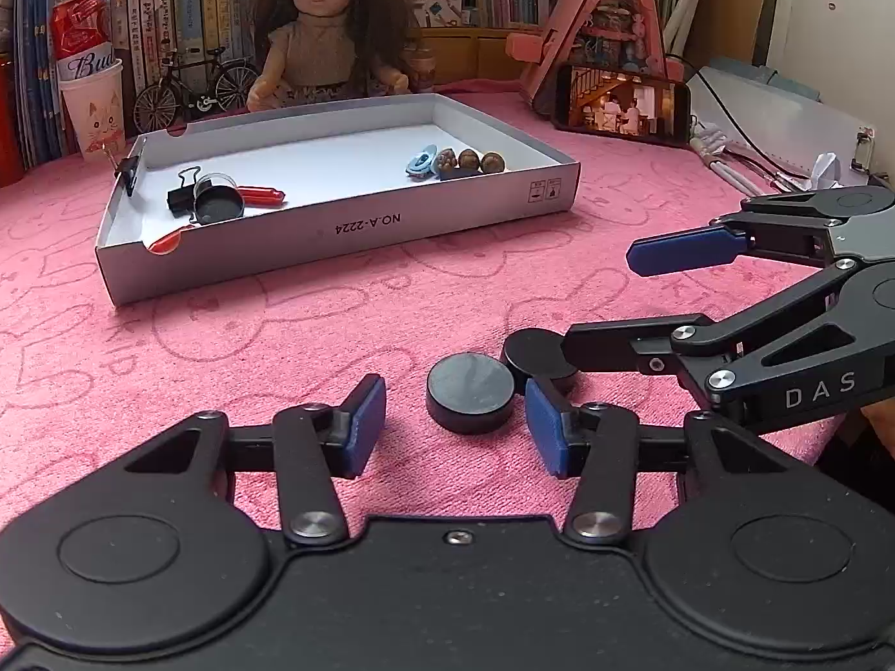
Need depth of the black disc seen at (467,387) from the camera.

171 mm.

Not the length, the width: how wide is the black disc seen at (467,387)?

31 mm.

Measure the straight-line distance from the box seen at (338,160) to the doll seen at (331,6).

203 mm.

